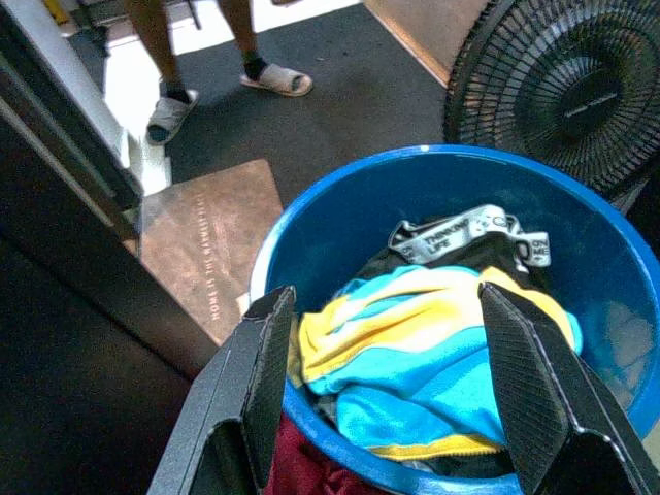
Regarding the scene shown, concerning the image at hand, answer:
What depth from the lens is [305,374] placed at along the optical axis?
0.382m

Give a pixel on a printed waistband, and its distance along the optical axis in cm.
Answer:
(468, 233), 43.9 cm

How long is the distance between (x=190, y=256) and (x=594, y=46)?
881 millimetres

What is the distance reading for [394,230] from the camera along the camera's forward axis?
47.7 cm

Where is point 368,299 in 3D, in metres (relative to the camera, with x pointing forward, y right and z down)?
(0.381, 0.031, 0.046)

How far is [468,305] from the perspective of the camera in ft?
1.150

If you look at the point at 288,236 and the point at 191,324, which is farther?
the point at 191,324

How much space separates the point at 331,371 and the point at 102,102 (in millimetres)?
1093

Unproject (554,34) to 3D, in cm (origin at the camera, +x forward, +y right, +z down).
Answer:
(44.6, 23.4, -22.7)

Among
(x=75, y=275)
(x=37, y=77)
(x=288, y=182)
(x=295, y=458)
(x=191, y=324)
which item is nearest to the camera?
(x=75, y=275)

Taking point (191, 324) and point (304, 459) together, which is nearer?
point (304, 459)

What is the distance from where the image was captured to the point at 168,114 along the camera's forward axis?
4.224 feet

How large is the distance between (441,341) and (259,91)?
1263 millimetres

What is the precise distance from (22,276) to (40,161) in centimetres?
11.3

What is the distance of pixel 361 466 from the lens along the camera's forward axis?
0.820ft

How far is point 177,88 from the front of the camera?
130.6 centimetres

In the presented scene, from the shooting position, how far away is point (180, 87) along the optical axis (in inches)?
51.68

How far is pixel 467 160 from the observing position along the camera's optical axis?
0.412 m
